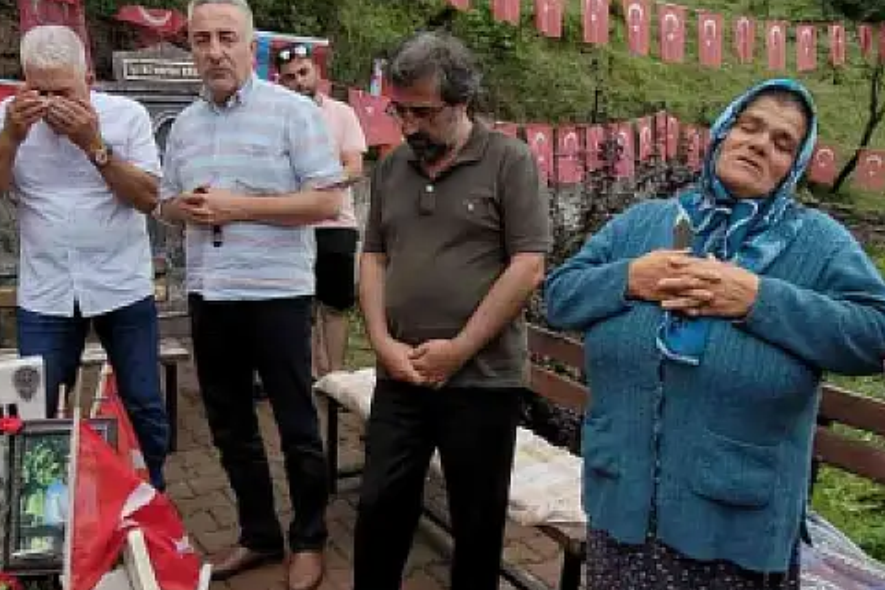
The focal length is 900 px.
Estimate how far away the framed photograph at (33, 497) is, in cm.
215.0
